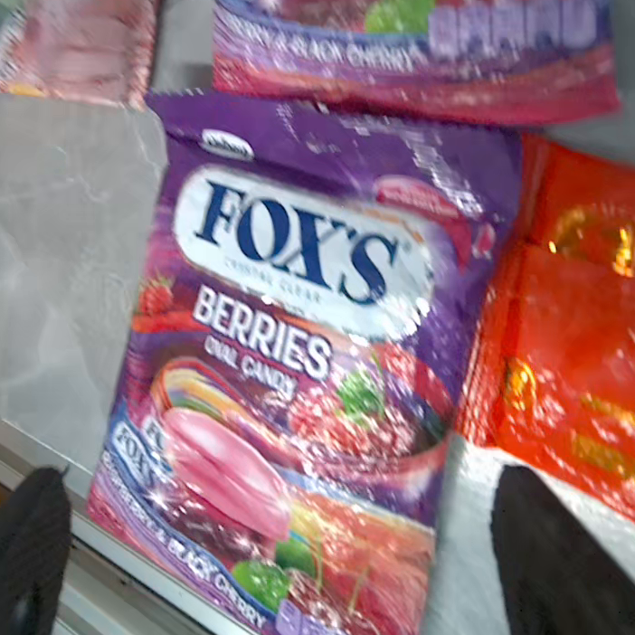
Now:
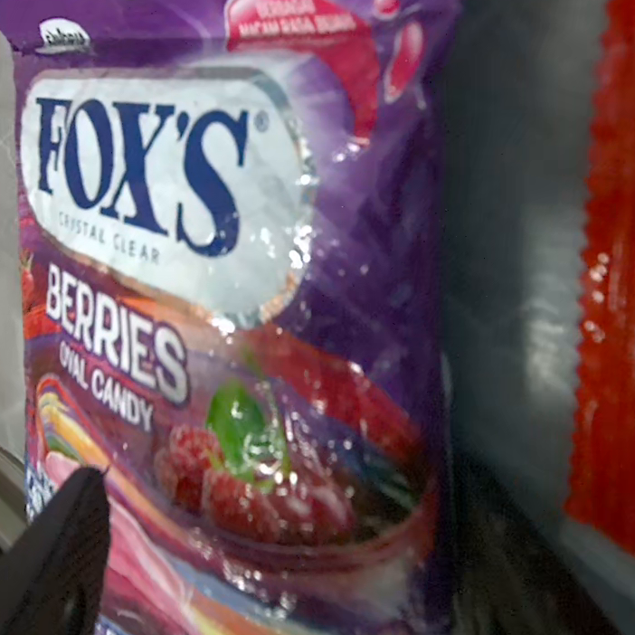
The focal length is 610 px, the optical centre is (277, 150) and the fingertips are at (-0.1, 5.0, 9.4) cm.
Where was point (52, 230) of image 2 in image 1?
[211, 266]
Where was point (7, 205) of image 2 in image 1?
[77, 225]
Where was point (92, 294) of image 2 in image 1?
[251, 312]
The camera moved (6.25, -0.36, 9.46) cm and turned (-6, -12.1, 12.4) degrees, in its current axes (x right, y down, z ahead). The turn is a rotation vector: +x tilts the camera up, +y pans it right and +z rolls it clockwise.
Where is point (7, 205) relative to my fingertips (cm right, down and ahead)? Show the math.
Same point in image 1: (77, 225)
Lens distortion: small
With the camera's turn undone = (77, 225) rotated by (6, 12.1, -12.4) degrees = (225, 185)
Parallax in x = 225 - 7 = 218 px
Pixels from centre = 225 - 277 = -52 px
Depth = (focal length * move right - pixels from centre * move ahead) / parallax = (610 * 6.25 - (-52) * 9.46) / 218 = (3812.5 - (-491.92)) / 218 = 4304.42 / 218 = 19.7 cm
Right of the camera = (x - centre x) * depth / focal length = (7 - 277) * 19.7 / 610 = -8.7 cm
Down from the camera = (y - centre y) * depth / focal length = (205 - 150) * 19.7 / 610 = 1.8 cm
Offset = (right, down, depth) - fingertips = (-8.7, 1.8, 19.7) - (-0.1, 5.0, 9.4) = (-8.6, -3.2, 10.3) cm
If I closed now, would that point be between the fingertips? no
